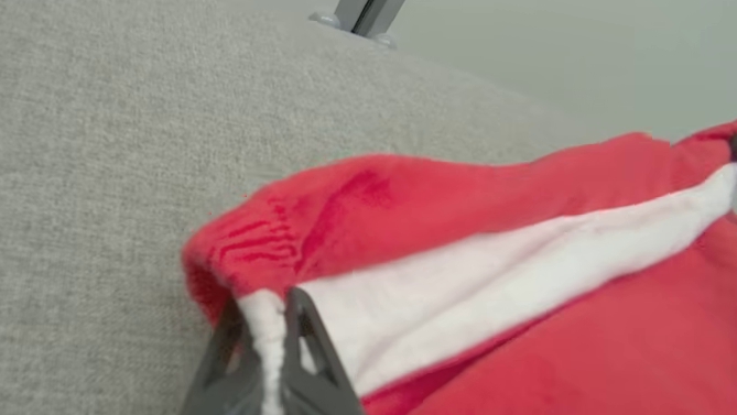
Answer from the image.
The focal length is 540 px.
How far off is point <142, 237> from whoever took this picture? About 12.1 cm.
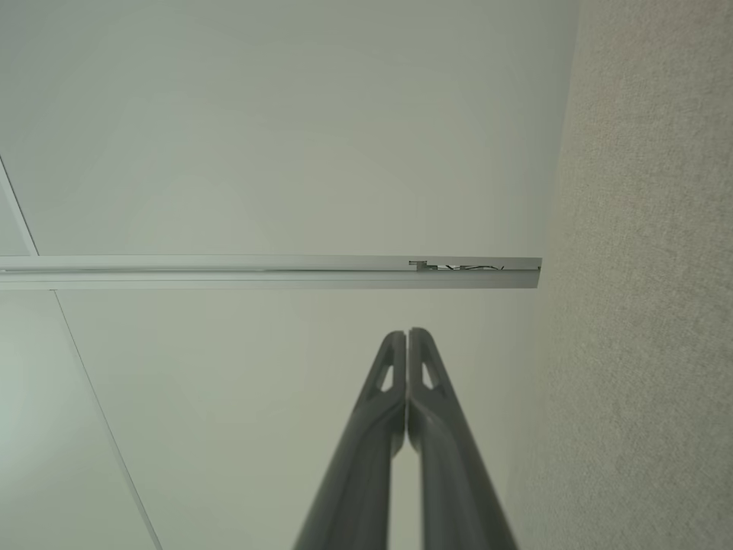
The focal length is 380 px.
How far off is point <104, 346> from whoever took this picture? About 87.7 cm.
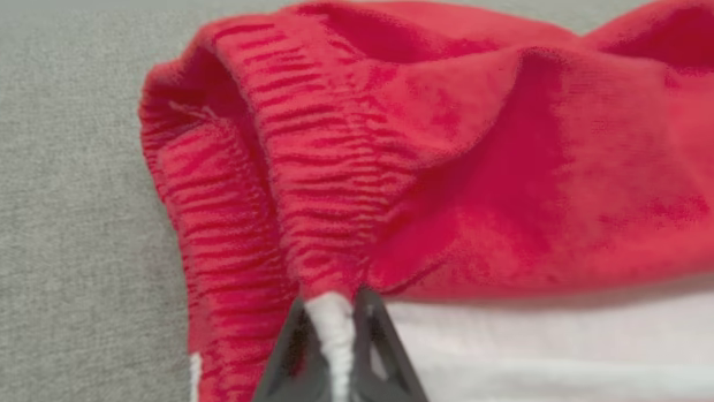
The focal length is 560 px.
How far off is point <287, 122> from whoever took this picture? About 10.8 cm.
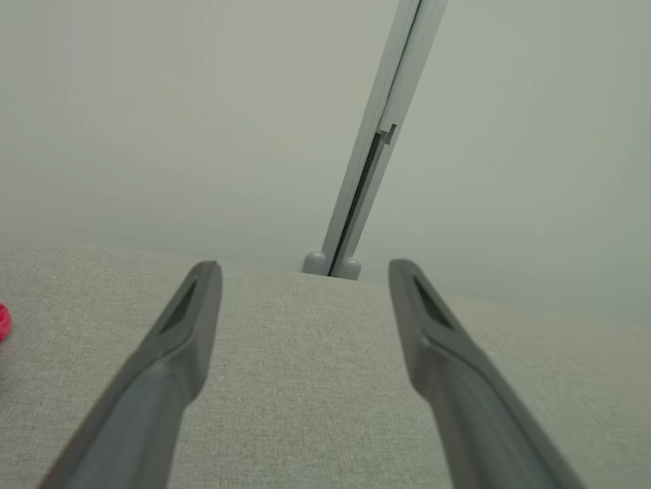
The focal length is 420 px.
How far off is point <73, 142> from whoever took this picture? About 65.5 cm.
